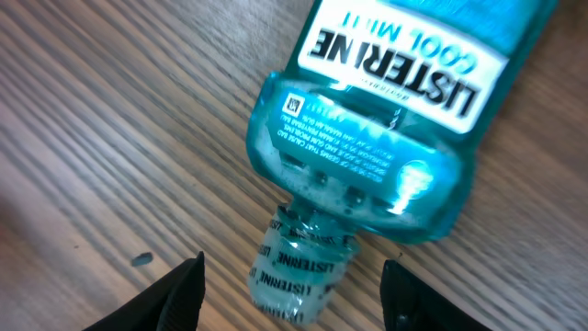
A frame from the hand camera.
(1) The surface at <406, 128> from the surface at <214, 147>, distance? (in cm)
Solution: Straight line: 8.5 centimeters.
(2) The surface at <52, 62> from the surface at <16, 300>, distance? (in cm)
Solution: Straight line: 13.1 centimeters.
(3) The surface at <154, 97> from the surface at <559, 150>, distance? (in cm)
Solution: Straight line: 17.0 centimeters.
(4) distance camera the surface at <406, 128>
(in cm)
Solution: That's 8.6 centimeters.
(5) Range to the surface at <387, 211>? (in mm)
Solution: 88 millimeters, roughly.
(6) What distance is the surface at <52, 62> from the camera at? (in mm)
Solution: Close to 150 millimeters.
